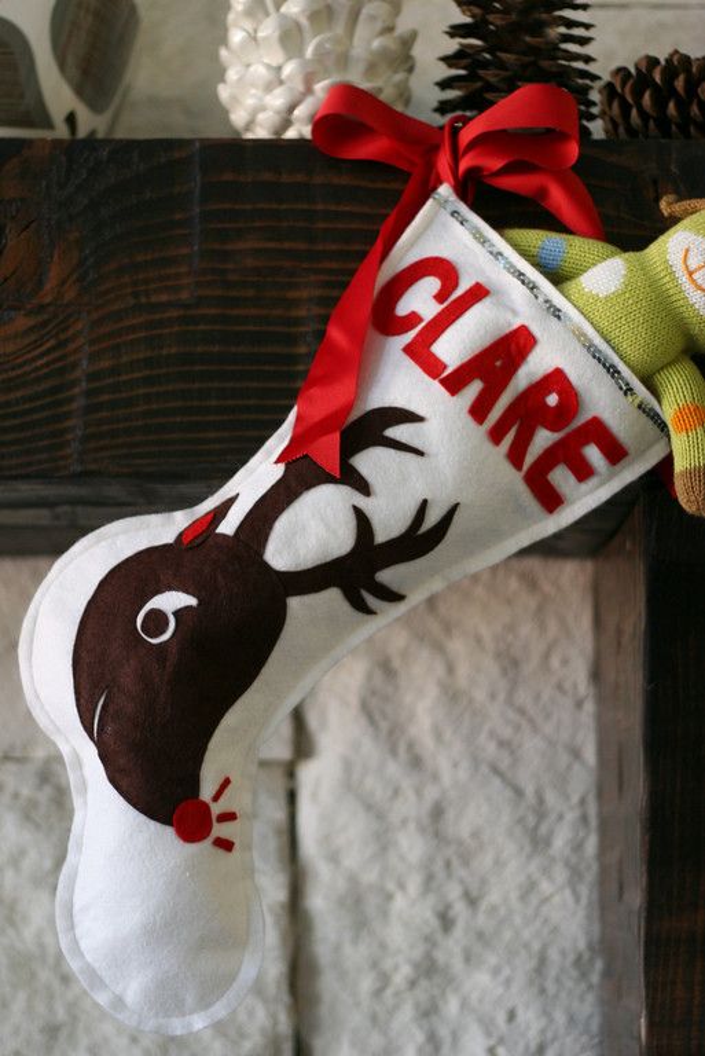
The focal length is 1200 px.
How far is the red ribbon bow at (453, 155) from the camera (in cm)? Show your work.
Opposite edges: (335, 85), (335, 476)
Actual span ~ 24.3 cm
Span in the image = 476 - 85 = 391 px
Distance = focal length * actual span / span in the image = 1200 * 24.3 / 391 = 74.6 cm
